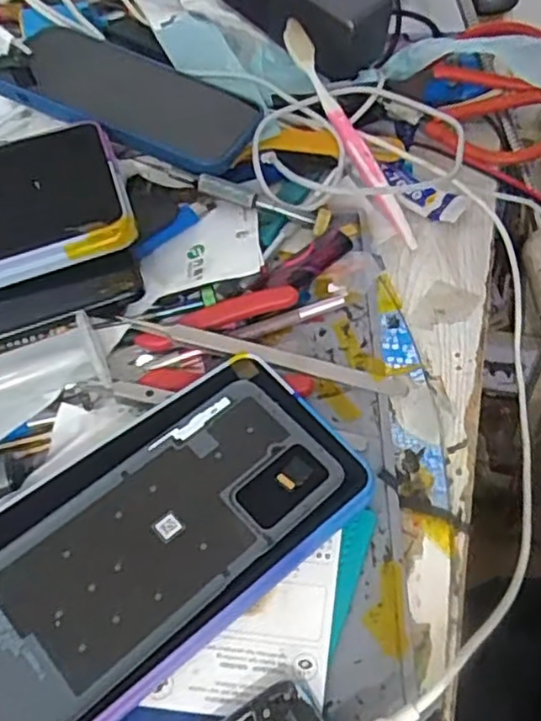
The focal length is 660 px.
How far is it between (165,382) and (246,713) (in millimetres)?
162

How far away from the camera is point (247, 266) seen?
366mm

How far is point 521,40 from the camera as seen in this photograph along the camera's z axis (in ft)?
1.47

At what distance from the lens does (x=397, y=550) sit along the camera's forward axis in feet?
0.96

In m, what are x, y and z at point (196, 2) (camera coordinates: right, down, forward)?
(-0.054, -0.271, 0.505)

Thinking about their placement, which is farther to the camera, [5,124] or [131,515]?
[5,124]

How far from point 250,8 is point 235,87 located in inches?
2.35

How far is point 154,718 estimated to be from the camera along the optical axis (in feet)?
0.84

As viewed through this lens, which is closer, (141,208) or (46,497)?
(46,497)

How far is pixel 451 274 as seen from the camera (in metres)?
0.40

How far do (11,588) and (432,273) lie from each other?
0.28 metres

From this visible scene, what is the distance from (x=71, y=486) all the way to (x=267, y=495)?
0.09 metres

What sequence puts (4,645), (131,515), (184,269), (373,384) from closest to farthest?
(4,645), (131,515), (373,384), (184,269)

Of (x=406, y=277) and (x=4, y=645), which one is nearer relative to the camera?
(x=4, y=645)

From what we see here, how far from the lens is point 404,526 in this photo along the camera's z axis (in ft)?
0.98

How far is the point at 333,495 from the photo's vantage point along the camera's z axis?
28.9 cm

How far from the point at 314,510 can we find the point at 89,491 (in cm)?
9.9

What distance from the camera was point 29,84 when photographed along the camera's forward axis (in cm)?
44.6

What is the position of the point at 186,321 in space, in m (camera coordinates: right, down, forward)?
(-0.043, -0.021, 0.355)

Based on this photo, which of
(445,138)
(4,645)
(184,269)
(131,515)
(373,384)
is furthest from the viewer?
(445,138)

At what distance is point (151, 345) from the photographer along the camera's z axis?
0.36 meters

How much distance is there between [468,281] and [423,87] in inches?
6.81

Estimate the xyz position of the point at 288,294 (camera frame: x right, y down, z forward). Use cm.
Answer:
(1.1, -3.7, 36.1)
